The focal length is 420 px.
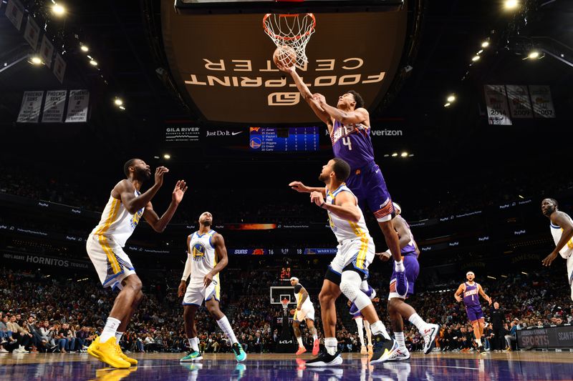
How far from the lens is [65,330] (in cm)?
1606

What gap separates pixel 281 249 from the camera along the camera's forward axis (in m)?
31.6

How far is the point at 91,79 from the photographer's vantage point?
64.5 ft

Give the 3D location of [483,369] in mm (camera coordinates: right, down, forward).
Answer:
(1869, 1702, 3953)

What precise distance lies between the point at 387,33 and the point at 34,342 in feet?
50.1

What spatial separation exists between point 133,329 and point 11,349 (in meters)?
8.81

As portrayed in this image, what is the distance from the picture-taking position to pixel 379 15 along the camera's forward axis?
38.2 ft

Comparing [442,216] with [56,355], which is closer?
[56,355]

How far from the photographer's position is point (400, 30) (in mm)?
12172

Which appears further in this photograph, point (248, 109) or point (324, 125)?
point (324, 125)

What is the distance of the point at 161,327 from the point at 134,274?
21551 millimetres

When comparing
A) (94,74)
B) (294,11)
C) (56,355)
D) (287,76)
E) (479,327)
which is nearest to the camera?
(294,11)

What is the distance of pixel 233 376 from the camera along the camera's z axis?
3.37 m

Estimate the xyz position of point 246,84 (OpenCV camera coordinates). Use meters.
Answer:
(-1.36, -3.56, 14.02)

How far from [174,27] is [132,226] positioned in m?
8.65

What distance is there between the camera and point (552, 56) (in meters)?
16.7

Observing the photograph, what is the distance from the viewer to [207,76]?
44.4ft

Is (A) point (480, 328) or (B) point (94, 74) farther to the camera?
(B) point (94, 74)

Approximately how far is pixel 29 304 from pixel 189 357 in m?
19.7

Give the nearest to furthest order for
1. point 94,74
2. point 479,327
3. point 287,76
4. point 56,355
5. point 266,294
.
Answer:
point 56,355 < point 479,327 < point 287,76 < point 94,74 < point 266,294

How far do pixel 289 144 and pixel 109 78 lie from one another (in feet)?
30.1

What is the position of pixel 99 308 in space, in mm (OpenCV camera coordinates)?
(-10782, 6803, 24031)

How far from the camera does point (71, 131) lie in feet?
83.1
